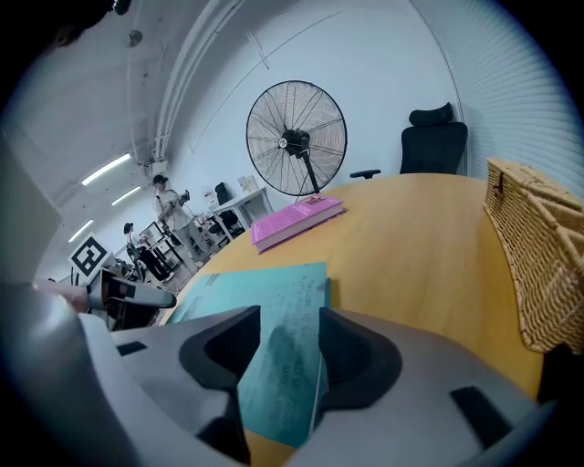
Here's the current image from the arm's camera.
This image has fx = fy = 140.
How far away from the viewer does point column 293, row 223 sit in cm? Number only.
31.7
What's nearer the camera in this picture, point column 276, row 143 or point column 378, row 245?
point column 378, row 245
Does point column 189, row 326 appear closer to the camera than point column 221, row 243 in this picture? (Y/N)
Y
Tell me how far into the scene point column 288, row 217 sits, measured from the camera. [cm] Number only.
35.9
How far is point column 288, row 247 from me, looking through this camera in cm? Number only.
29.0
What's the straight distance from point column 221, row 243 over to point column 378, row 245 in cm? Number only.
301.2
